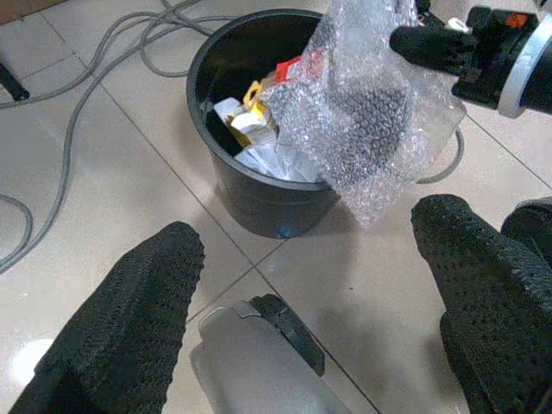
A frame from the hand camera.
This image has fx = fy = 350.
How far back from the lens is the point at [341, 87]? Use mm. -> Roughly 359 millimeters.
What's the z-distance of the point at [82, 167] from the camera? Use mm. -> Roughly 631 millimeters.
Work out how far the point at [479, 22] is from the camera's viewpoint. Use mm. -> Roughly 266 millimeters.
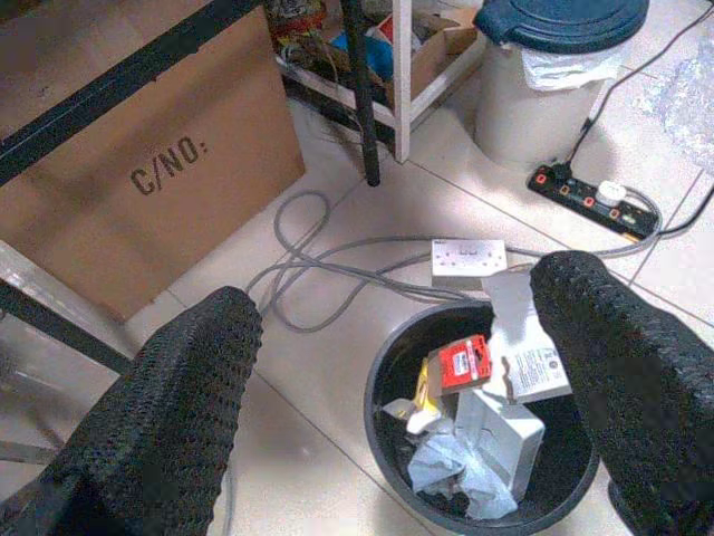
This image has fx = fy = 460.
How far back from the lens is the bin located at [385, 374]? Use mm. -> Roughly 577 millimeters.
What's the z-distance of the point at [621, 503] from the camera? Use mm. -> Roughly 70 millimeters.
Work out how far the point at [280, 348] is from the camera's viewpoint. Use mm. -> Roughly 846 millimeters.
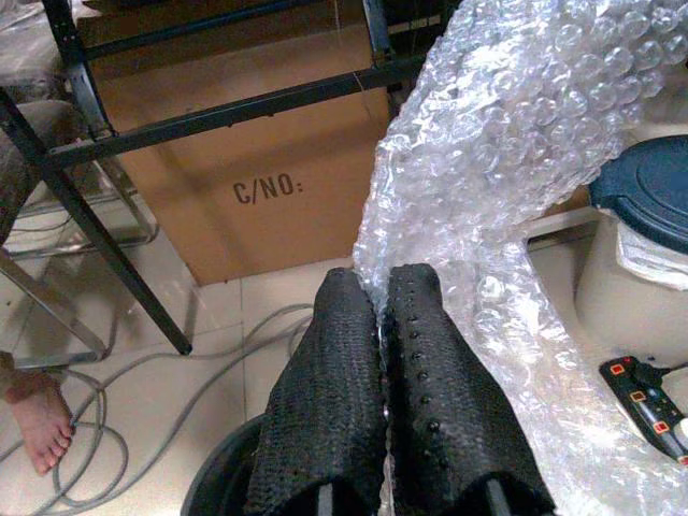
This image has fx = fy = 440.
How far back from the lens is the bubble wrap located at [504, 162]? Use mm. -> Roughly 117 millimeters.
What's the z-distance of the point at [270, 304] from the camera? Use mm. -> Roughly 1015 millimeters.
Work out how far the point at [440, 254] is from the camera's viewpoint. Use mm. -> Roughly 118 millimeters.
